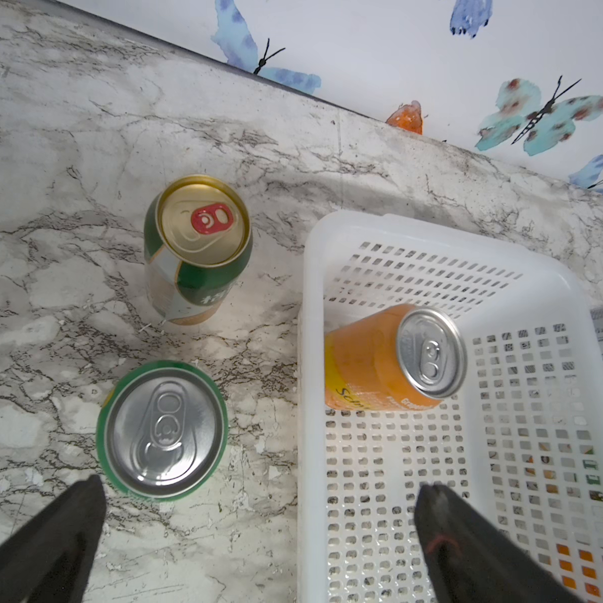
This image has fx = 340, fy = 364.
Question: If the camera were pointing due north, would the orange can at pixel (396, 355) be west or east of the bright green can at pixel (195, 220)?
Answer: east

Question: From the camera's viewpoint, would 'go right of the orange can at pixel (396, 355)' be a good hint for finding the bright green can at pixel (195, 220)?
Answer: no

